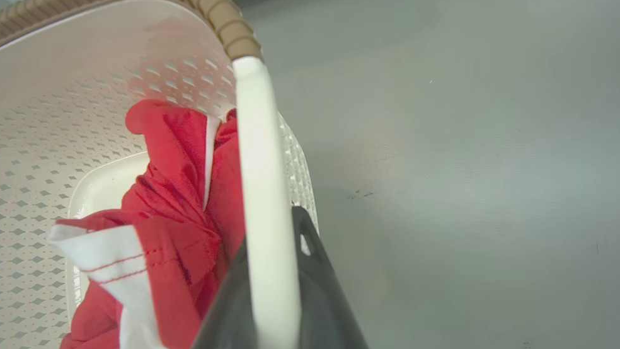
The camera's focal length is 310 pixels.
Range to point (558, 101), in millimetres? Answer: 341
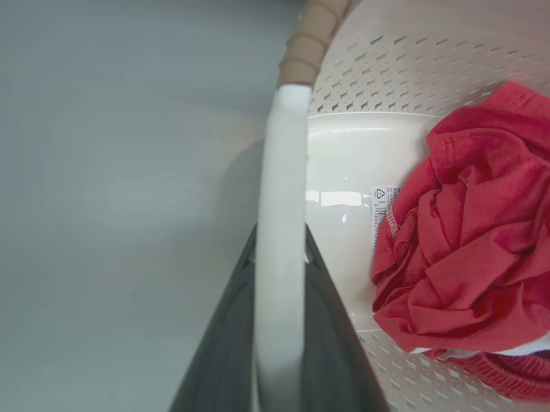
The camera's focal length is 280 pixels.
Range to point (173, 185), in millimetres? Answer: 204
